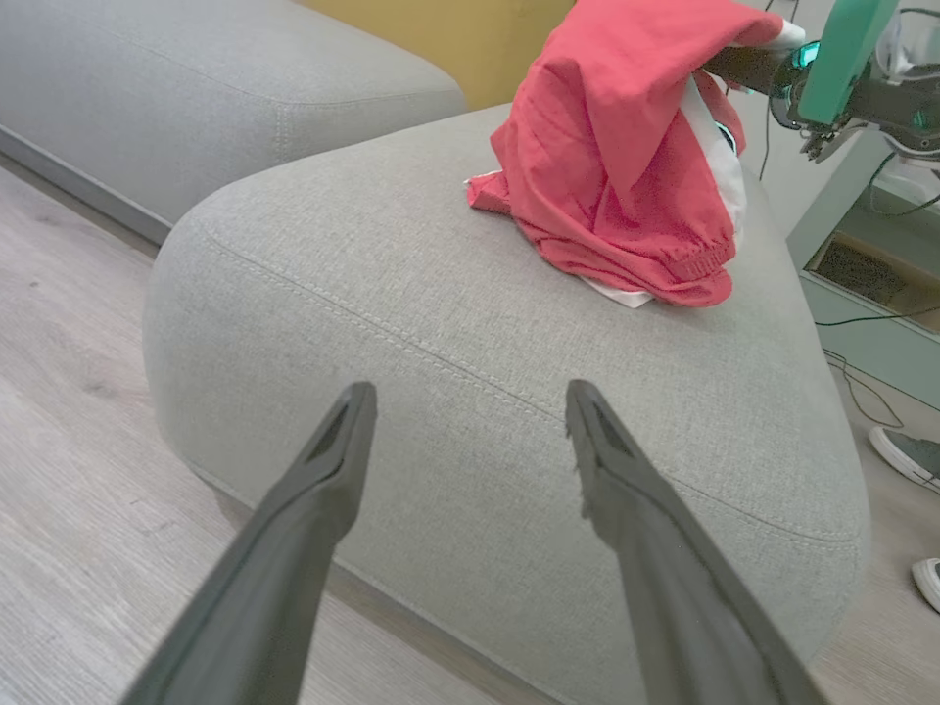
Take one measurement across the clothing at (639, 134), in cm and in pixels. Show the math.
Physical size ≈ 16.3 cm
Endpoints: (515, 98), (737, 163)
Apparent size = √((737 − 515)² + (163 − 98)²) = 231 px
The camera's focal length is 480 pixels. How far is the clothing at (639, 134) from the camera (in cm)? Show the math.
Depth = focal length × physical size ÷ apparent size = 480 × 16.3 ÷ 231 = 33.9 cm
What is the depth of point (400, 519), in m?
0.329
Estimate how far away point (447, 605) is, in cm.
35.5
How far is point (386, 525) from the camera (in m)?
0.337
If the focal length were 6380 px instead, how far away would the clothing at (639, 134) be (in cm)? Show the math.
Depth = focal length × physical size ÷ apparent size = 6380 × 16.3 ÷ 231 = 450.2 cm
